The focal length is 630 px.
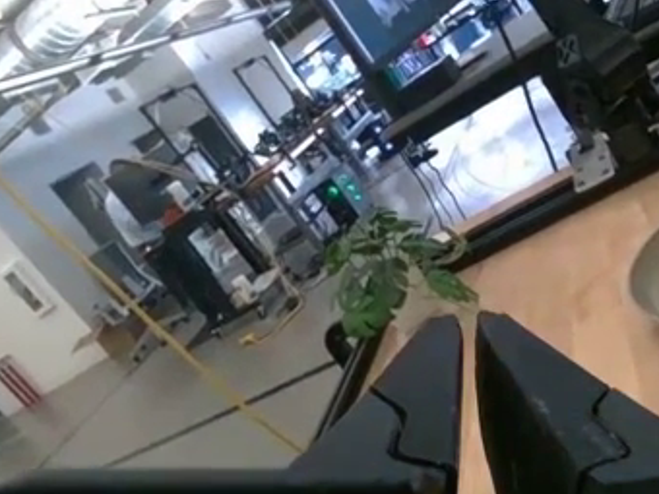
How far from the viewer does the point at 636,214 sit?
1.974 feet

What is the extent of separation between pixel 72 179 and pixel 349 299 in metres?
4.96

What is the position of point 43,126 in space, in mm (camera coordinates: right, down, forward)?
(-2204, -943, 5120)

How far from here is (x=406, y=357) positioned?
0.282ft

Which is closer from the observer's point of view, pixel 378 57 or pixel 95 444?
pixel 378 57

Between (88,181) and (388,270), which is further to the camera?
(88,181)

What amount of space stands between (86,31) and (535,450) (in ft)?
17.37

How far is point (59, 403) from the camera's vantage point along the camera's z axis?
17.085 feet

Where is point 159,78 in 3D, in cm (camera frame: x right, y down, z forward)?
(-133.2, -134.8, 512.5)

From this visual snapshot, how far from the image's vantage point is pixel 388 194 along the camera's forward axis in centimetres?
435.7

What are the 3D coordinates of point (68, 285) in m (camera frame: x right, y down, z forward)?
(-2.119, 0.312, 5.452)

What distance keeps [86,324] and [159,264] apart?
1242 millimetres

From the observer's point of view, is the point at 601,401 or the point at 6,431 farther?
the point at 6,431

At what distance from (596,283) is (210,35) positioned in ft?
16.21

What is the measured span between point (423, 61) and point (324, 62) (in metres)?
3.76

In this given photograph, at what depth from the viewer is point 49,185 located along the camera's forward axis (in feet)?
16.95

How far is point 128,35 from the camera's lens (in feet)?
16.48

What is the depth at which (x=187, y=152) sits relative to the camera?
4938 mm

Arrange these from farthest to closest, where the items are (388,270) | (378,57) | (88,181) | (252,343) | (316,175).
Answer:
(88,181) > (316,175) > (252,343) > (378,57) > (388,270)

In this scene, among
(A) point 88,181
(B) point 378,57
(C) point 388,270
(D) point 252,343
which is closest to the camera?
(C) point 388,270

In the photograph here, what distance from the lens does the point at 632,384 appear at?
0.41m

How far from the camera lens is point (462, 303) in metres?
0.64

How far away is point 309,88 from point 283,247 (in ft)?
4.14
